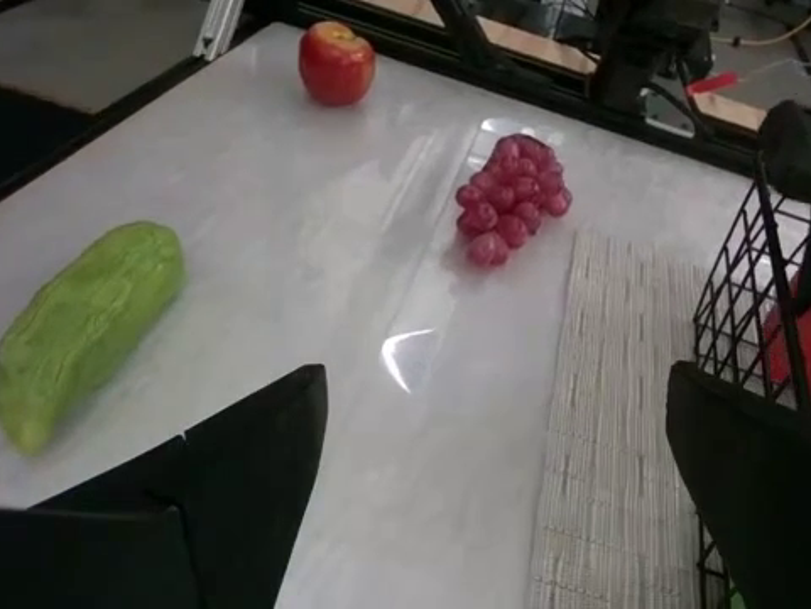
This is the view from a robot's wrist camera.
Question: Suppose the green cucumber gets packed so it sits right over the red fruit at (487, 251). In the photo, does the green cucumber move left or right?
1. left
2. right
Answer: 2.

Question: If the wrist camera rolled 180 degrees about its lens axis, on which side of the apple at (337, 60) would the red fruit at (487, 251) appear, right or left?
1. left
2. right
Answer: 1.

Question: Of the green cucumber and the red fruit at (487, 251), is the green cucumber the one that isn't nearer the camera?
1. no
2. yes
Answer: 1.

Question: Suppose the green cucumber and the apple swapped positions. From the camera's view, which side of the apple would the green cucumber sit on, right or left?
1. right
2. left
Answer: 1.

